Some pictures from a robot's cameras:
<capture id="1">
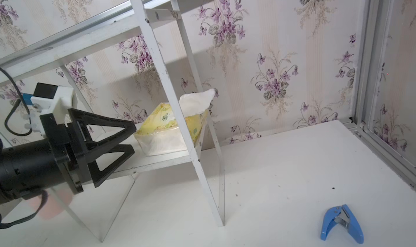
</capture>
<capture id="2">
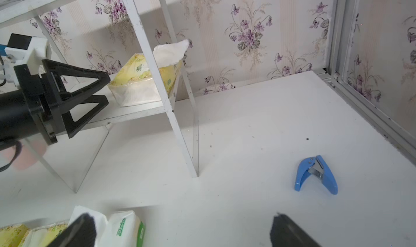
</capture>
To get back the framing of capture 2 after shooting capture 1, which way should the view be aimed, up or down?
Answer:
down
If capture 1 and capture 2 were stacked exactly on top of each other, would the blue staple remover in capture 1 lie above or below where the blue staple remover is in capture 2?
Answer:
below
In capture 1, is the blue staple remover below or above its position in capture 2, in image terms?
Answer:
below
